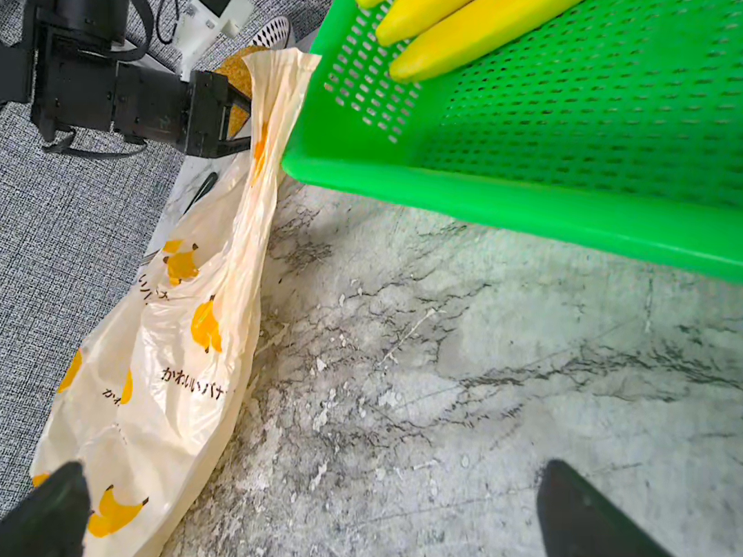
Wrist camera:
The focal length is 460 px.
Q1. Operator question: is the green basket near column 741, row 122 on the right of the gripper?
A1. yep

Q2. For this image, determine the depth of the green basket.
A2. approx. 19.5 cm

Q3. In image space from the wrist cam, does the gripper go up or down toward the green basket?
A3. up

